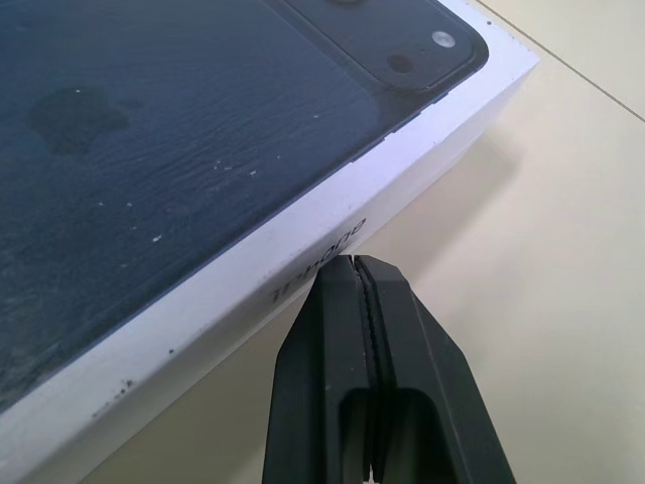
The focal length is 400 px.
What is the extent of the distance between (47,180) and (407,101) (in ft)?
0.27

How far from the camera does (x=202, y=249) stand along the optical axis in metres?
0.07

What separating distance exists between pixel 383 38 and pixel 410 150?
0.04 meters

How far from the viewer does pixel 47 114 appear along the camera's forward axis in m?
0.08

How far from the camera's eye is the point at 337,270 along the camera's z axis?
0.08 metres

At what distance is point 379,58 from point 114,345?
0.09 meters

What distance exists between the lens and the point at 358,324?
2.66 inches

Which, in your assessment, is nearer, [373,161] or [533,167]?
[373,161]

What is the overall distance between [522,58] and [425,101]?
43mm

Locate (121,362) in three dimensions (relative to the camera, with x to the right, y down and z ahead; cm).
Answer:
(-3.0, 1.9, 6.1)

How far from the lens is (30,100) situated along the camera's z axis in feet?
0.26

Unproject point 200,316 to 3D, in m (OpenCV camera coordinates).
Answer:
(-0.019, 0.012, 0.066)

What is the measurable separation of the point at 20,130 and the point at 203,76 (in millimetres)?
38

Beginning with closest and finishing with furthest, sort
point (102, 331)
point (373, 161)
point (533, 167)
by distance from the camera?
point (102, 331) → point (373, 161) → point (533, 167)

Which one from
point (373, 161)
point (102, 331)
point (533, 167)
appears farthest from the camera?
point (533, 167)

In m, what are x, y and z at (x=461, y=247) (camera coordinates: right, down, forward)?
(0.052, 0.002, 0.143)

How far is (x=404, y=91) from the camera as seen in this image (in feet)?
0.34

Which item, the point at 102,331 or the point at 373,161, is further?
the point at 373,161

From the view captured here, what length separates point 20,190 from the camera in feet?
0.23

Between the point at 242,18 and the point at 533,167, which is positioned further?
the point at 533,167

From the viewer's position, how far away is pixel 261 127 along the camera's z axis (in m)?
0.09

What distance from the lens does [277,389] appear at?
0.200ft

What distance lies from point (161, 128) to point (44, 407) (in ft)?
0.18
